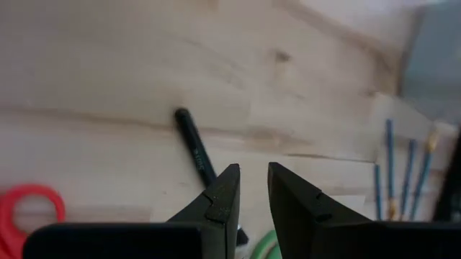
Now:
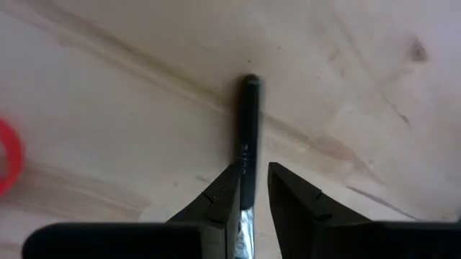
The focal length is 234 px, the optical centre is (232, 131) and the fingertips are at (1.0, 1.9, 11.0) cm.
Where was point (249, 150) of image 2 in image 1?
[200, 152]
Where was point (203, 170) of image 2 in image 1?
[179, 177]
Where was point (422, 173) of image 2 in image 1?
[335, 126]
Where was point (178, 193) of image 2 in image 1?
[169, 199]
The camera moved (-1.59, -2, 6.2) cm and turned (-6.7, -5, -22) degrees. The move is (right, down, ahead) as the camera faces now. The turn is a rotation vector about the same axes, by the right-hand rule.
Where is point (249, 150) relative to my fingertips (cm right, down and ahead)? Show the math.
Match in image 1: (200, 152)
Lens distortion: small
With the camera's turn undone = (200, 152) rotated by (6.7, 5, 22) degrees = (220, 116)
Disparity in y = 116 − 150 = -34 px
Pixels from centre = 116 − 131 = -15 px
Depth = (focal length × move down − pixels from centre × move ahead) ÷ disparity = (234 × (-2) − (-15) × 6.2) ÷ (-34) = (-468 − (-93)) ÷ (-34) = -375 ÷ (-34) = 11.0 cm
Right of the camera = (x − centre x) × depth ÷ focal length = (249 − 232) × 11.0 ÷ 234 = 0.8 cm
Down from the camera = (y − centre y) × depth ÷ focal length = (150 − 131) × 11.0 ÷ 234 = 0.9 cm
From the fingertips = (right, down, depth) − fingertips = (0.8, 0.9, 11.0) − (1.0, 1.9, 11.0) = (-0.2, -1.0, 0.0) cm
Is that point where the fingertips would close? yes
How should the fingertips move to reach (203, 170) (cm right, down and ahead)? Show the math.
Match in image 1: (179, 177)
Lens distortion: small
With the camera's turn undone = (179, 177) rotated by (6.7, 5, 22) degrees = (192, 131)
Disparity in y = 131 − 170 = -39 px
Pixels from centre = 131 − 131 = 0 px
Depth = (focal length × move down − pixels from centre × move ahead) ÷ disparity = (234 × (-2) − 0 × 6.2) ÷ (-39) = (-468 − 0) ÷ (-39) = -468 ÷ (-39) = 12.0 cm
Right of the camera = (x − centre x) × depth ÷ focal length = (203 − 232) × 12.0 ÷ 234 = -1.5 cm
Down from the camera = (y − centre y) × depth ÷ focal length = (170 − 131) × 12.0 ÷ 234 = 2.0 cm
From the fingertips = (right, down, depth) − fingertips = (-1.5, 2.0, 12.0) − (1.0, 1.9, 11.0) = (-2.5, 0.1, 1.0) cm
Is that point where the fingertips would close? maybe
